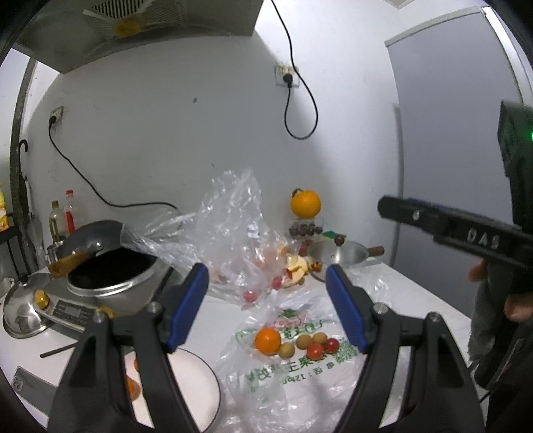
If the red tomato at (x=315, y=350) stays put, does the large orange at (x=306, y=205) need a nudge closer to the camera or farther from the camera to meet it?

closer

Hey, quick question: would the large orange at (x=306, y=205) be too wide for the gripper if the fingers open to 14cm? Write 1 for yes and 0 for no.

0

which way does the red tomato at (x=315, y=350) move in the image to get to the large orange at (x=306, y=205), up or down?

up

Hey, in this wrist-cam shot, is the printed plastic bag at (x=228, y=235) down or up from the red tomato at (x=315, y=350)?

up

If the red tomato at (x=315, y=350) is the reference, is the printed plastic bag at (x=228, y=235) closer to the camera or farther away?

farther

